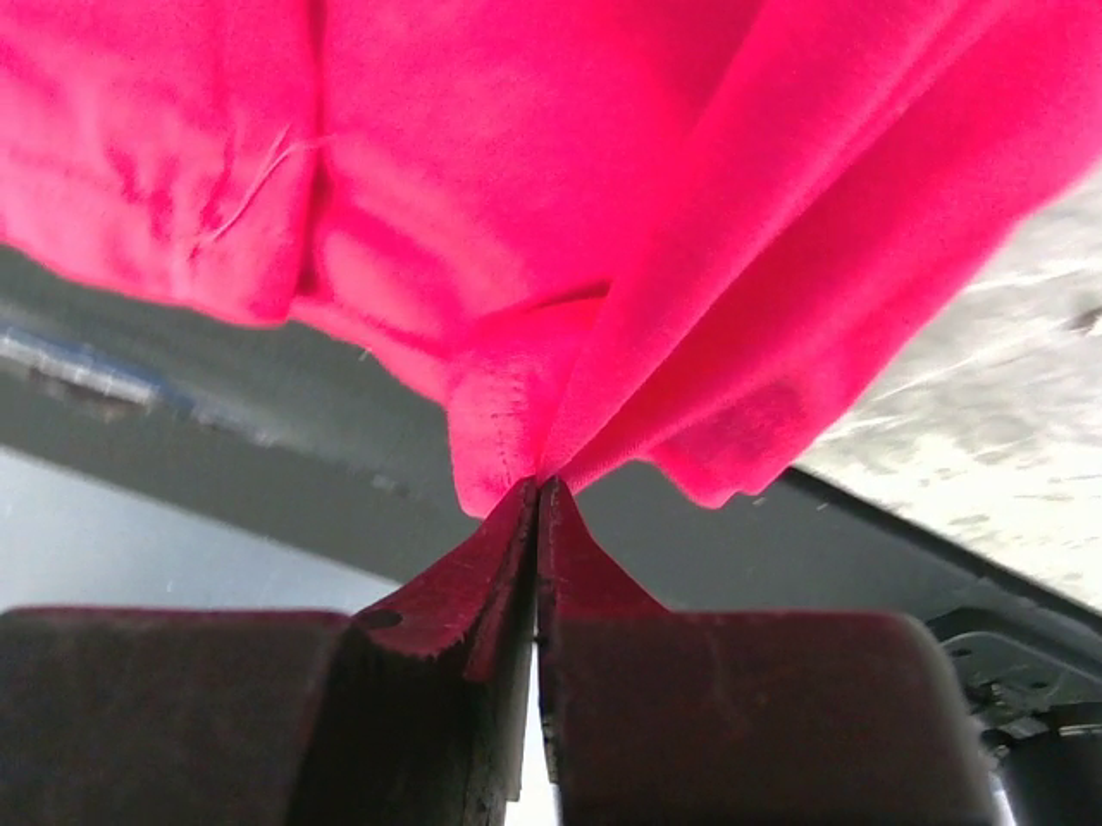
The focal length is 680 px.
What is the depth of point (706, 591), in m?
0.237
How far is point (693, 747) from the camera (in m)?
0.030
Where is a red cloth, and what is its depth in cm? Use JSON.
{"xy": [625, 228], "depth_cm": 13.8}
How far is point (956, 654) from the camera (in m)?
0.243
